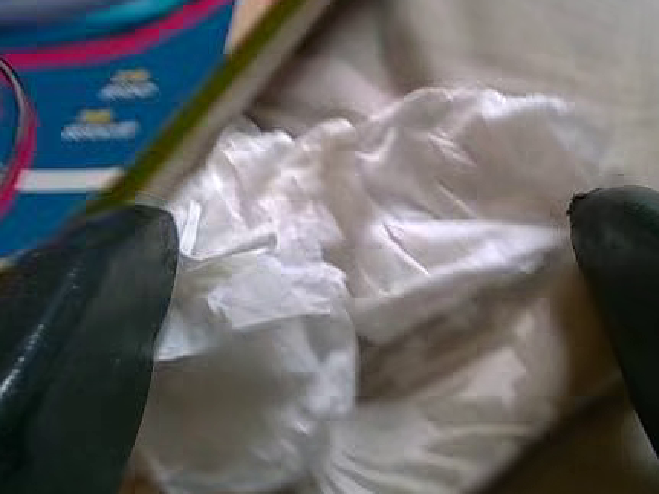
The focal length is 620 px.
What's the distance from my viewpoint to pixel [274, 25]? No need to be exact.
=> 0.11 m
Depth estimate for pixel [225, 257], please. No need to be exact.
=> 0.10 m
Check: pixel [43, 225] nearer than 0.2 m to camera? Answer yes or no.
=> yes
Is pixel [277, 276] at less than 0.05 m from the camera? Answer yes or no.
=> no
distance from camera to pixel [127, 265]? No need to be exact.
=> 0.08 m
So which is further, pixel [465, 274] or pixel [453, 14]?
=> pixel [453, 14]
